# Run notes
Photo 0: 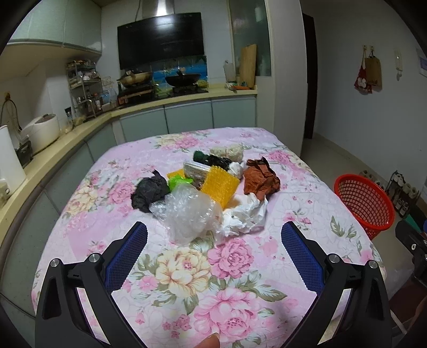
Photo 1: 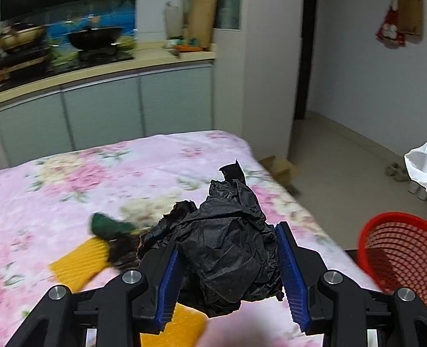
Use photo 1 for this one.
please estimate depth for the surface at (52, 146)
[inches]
39.9

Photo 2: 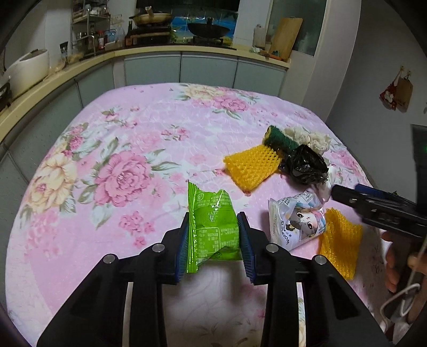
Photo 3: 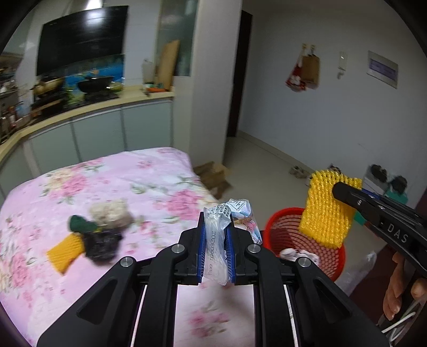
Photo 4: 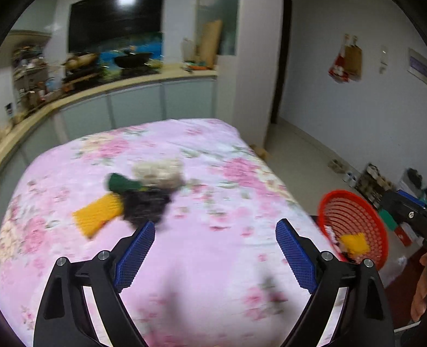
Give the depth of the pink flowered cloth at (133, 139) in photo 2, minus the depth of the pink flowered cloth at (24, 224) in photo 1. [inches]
-3.7

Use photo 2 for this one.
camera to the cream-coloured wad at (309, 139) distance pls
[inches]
8.7

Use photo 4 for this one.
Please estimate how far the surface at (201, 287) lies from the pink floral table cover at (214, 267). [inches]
1.1

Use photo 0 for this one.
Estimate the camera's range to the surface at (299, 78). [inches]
36.1

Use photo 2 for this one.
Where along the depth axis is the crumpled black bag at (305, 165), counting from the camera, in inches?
7.3

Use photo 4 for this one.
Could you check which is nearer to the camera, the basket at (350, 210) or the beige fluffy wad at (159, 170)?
beige fluffy wad

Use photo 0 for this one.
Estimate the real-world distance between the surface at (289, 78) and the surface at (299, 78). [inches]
3.8

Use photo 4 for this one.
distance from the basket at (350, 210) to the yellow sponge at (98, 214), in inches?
20.0

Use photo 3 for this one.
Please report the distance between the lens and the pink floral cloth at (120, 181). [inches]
13.4

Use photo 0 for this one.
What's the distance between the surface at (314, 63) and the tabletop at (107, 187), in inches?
106.7

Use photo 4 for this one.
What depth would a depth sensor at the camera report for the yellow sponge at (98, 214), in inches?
7.6

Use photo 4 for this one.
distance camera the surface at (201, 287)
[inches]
5.9

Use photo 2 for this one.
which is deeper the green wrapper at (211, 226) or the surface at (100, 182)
surface at (100, 182)

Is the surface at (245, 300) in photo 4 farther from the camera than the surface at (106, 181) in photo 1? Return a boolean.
false

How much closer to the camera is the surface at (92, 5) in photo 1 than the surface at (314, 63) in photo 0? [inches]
16.5

